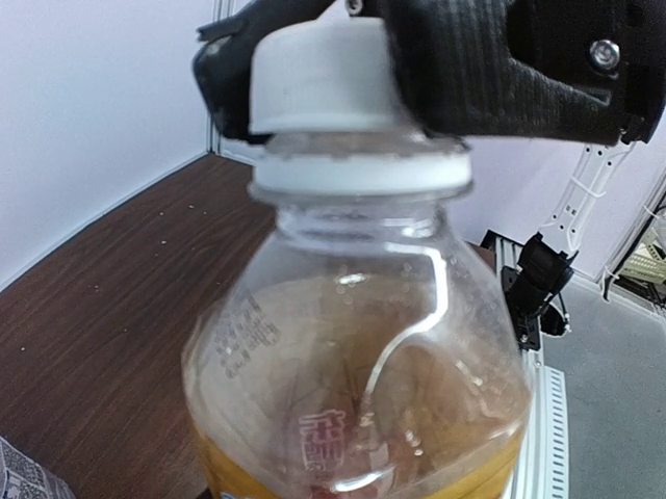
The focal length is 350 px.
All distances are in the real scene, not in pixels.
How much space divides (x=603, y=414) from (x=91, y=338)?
0.733m

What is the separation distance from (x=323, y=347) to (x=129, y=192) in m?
0.727

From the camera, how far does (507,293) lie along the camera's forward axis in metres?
0.560

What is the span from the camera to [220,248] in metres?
0.537

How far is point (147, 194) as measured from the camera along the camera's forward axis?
0.616m

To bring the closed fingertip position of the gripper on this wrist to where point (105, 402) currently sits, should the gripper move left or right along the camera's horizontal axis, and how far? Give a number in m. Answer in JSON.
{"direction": "left", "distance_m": 0.262}

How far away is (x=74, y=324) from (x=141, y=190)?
13.79 inches

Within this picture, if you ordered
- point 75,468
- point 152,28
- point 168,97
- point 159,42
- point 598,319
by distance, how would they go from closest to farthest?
point 75,468 < point 152,28 < point 159,42 < point 598,319 < point 168,97

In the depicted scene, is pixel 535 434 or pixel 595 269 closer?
pixel 535 434

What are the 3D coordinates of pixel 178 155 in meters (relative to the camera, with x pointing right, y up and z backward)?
(-0.379, 0.243, -0.729)

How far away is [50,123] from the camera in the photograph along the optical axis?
0.389 m

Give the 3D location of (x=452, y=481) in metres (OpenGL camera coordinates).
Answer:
(0.016, -0.033, -0.043)

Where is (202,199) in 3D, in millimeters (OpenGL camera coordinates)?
(-271, 119, -637)

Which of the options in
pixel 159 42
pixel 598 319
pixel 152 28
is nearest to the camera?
pixel 152 28

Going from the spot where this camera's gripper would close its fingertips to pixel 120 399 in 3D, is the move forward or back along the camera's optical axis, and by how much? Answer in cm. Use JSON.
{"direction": "forward", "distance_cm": 22.0}

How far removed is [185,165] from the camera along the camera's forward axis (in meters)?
0.728

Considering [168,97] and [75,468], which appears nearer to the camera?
[75,468]

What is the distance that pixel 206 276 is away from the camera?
1.598 ft

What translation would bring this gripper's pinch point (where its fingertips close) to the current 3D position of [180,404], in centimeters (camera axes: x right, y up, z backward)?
(-17.6, -10.4, -23.8)

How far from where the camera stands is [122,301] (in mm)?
414

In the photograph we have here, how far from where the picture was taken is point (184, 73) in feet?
2.078

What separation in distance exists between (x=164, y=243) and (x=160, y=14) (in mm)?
449

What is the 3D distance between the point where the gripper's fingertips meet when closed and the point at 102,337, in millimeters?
410

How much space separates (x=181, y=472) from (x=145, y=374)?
0.125 m

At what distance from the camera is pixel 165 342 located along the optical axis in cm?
38.7

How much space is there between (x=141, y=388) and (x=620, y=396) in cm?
70.5

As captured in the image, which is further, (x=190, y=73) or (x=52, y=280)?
(x=190, y=73)
